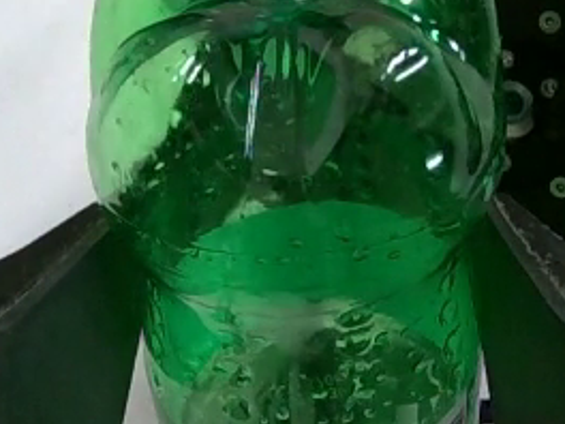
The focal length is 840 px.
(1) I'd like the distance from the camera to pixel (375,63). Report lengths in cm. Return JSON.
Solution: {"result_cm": 11.0}
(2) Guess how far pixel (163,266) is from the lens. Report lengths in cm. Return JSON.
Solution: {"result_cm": 12.6}
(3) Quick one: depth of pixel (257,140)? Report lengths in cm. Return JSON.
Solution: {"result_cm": 11.2}
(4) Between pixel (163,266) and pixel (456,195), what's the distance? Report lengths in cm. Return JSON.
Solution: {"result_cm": 4.4}
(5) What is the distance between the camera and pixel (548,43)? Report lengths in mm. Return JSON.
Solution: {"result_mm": 195}
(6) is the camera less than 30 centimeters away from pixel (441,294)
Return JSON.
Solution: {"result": true}
